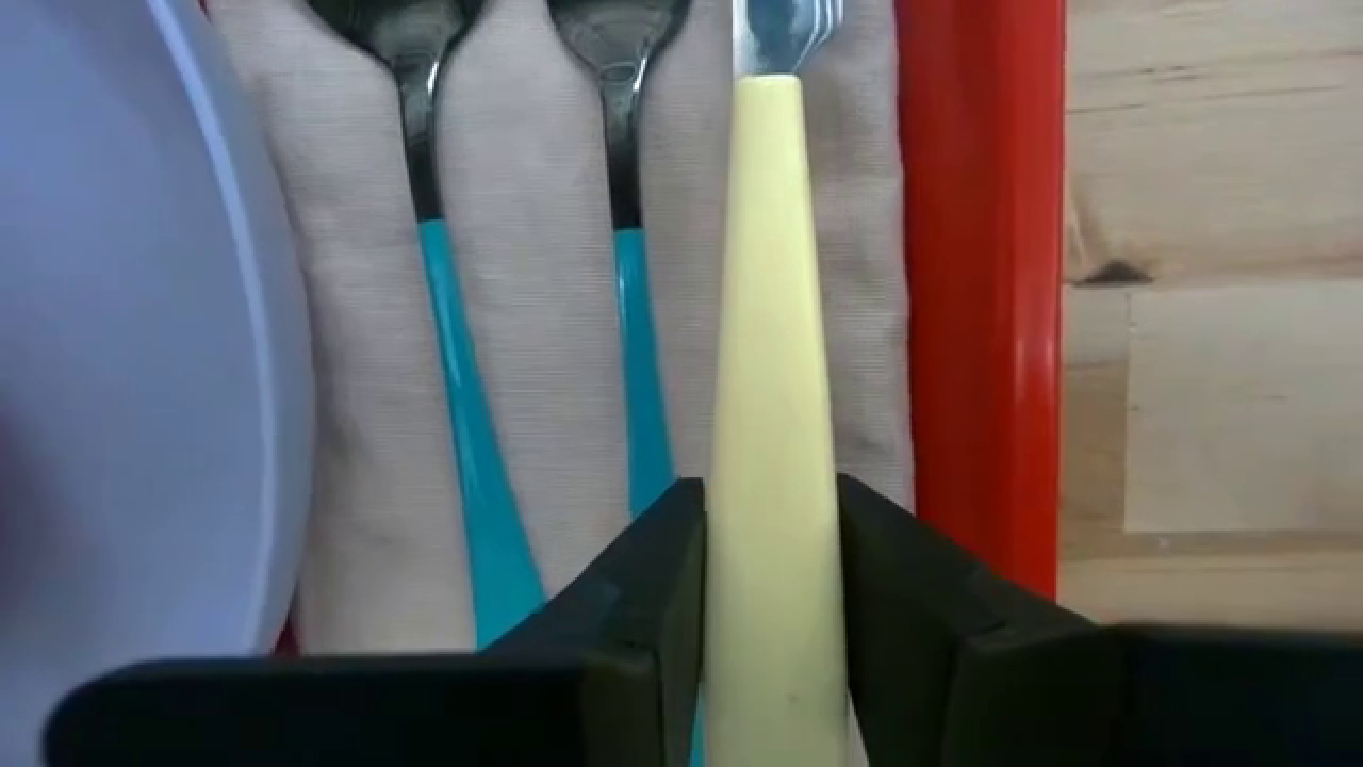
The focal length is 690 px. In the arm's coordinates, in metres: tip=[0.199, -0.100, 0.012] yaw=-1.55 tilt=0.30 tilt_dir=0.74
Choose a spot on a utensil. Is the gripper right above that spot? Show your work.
Utensil: pixel (774, 567)
Spot straight below the gripper: (762, 504)
Gap right in the image: about 0.004 m
Gap up in the image: about -0.001 m
Image right, in the arm's axes = (cos(yaw), sin(yaw)) = (cos(-1.55), sin(-1.55)) = (0.021, -1.000)
Image up, in the arm's axes = (-sin(yaw), cos(yaw)) = (1.000, 0.021)
Move = gap right * image right + gap up * image up = 0.004 * (0.021, -1.000) + (-0.001) * (1.000, 0.021) = (-0.001, -0.004) m
Target = tip + move = (0.199, -0.100) + (-0.001, -0.004) = (0.198, -0.104) m
Distance to move = sqrt((-0.001)^2 + (-0.004)^2) = 0.004 m
Lined up (within 0.02 m)? 0.004 < 0.02, so yes
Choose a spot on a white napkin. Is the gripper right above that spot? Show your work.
White napkin: pixel (522, 156)
Spot straight below the gripper: (762, 504)
Gap right in the image: about -0.044 m
Gap up in the image: about 0.057 m
Image right, in the arm's axes = (cos(yaw), sin(yaw)) = (cos(-1.55), sin(-1.55)) = (0.021, -1.000)
Image up, in the arm's axes = (-sin(yaw), cos(yaw)) = (1.000, 0.021)
Move = gap right * image right + gap up * image up = -0.044 * (0.021, -1.000) + 0.057 * (1.000, 0.021) = (0.056, 0.045) m
Target = tip + move = (0.199, -0.100) + (0.056, 0.045) = (0.255, -0.055) m
Distance to move = sqrt(0.056^2 + 0.045^2) = 0.072 m
Lined up (within 0.02 m)? 0.072 >= 0.02, so no
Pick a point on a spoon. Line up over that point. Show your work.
Spoon: pixel (618, 33)
Spot straight below the gripper: (762, 504)
Gap right in the image: about -0.026 m
Gap up in the image: about 0.077 m
Image right, in the arm's axes = (cos(yaw), sin(yaw)) = (cos(-1.55), sin(-1.55)) = (0.021, -1.000)
Image up, in the arm's axes = (-sin(yaw), cos(yaw)) = (1.000, 0.021)
Move = gap right * image right + gap up * image up = -0.026 * (0.021, -1.000) + 0.077 * (1.000, 0.021) = (0.076, 0.028) m
Target = tip + move = (0.199, -0.100) + (0.076, 0.028) = (0.275, -0.072) m
Distance to move = sqrt(0.076^2 + 0.028^2) = 0.081 m
Lined up already (within 0.02 m)? 0.081 >= 0.02, so no
